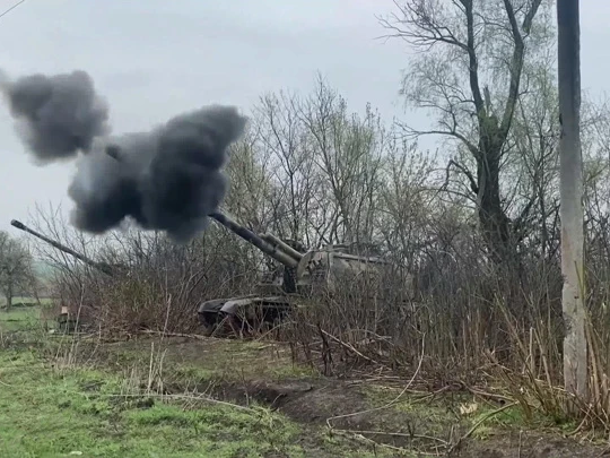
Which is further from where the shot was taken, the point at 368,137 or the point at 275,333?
the point at 368,137

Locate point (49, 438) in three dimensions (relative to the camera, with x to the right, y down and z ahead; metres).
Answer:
(-2.11, 1.72, 6.55)

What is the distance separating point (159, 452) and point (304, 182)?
1945 centimetres

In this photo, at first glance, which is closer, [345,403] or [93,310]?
[345,403]

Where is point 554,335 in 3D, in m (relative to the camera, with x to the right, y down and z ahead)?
(2.15, 0.92, 6.96)

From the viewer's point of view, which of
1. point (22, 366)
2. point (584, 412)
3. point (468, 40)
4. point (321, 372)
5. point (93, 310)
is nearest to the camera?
point (584, 412)

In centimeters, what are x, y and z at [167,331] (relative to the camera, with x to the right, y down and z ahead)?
(-265, 198, 1538)

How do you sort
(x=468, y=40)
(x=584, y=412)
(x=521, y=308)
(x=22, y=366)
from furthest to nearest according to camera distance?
(x=468, y=40) → (x=22, y=366) → (x=521, y=308) → (x=584, y=412)

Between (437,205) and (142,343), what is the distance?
7.13 meters

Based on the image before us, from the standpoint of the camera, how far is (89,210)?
13.5 meters

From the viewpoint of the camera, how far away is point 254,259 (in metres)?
19.6

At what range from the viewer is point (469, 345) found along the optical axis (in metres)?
7.72

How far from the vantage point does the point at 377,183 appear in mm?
23781

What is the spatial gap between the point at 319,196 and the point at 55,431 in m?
18.4

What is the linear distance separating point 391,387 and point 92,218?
7238mm

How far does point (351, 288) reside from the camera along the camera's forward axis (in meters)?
10.1

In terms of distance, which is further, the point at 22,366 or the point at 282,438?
the point at 22,366

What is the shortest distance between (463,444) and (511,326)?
3.29 feet

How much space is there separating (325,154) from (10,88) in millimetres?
14461

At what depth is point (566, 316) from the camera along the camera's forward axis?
604cm

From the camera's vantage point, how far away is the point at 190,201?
13.9 metres

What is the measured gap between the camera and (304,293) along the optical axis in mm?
11714

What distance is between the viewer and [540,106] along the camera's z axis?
2006 cm
